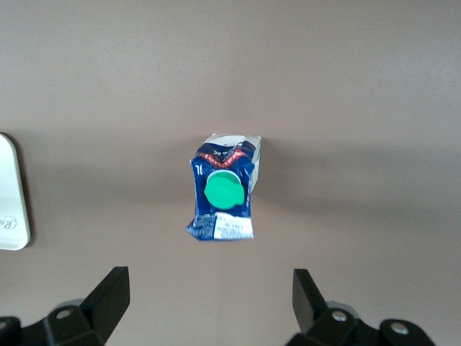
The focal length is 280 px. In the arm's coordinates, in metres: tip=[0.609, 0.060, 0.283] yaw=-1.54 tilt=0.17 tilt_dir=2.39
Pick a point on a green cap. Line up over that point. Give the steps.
Green cap: pixel (225, 192)
Going straight down, the gripper lands at: (231, 217)
Offset right in the picture: about -0.004 m
Offset up in the picture: about 0.024 m
Picture right, in the arm's axes = (cos(yaw), sin(yaw)) = (cos(-1.54), sin(-1.54)) = (0.031, -1.000)
Picture up, in the arm's axes = (-sin(yaw), cos(yaw)) = (1.000, 0.031)
Move = offset right * picture right + offset up * picture up = -0.004 * (0.031, -1.000) + 0.024 * (1.000, 0.031) = (0.024, 0.005) m
New position = tip + move = (0.609, 0.060) + (0.024, 0.005) = (0.633, 0.065) m
Length of the move = sqrt(0.024^2 + 0.005^2) = 0.025 m
Lined up before the move (within 0.02 m)? 0.025 >= 0.02, so no
